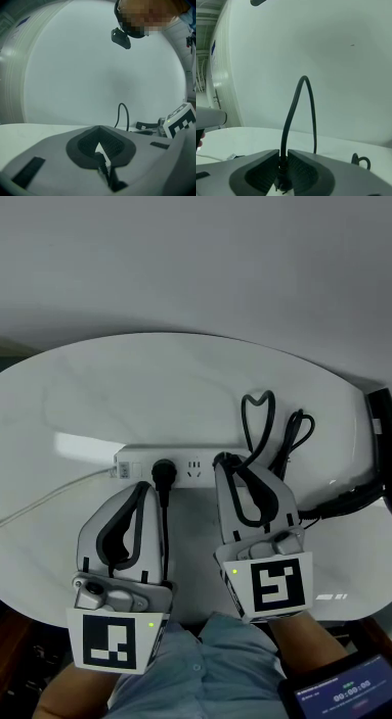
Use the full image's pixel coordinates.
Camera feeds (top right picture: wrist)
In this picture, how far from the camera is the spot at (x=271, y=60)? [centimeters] 26.8 cm
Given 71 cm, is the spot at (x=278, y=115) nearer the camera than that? yep
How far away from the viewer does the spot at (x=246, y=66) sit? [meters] 0.352 m
